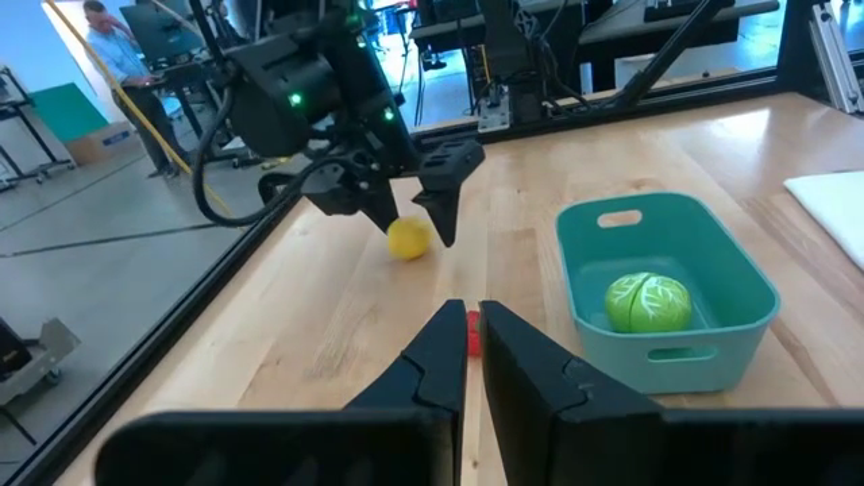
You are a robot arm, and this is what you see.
> If the yellow lemon near 409,234 and the round light-green produce near 650,308 traded places in a tray, with the round light-green produce near 650,308 moving to where the yellow lemon near 409,234 is, which way in the image would the round light-green produce near 650,308 move, left or right? Return JSON.
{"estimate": "left"}
> If the round light-green produce near 650,308 were pushed to the left in the image, would it end up nearer the photo's centre? Return JSON.
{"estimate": "yes"}
> Dragging both straight at the camera, does the round light-green produce near 650,308 reach it after the yellow lemon near 409,234? Return JSON.
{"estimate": "no"}
> Does a band rising from the image's bottom edge touch the round light-green produce near 650,308 before it touches the yellow lemon near 409,234? Return JSON.
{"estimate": "yes"}
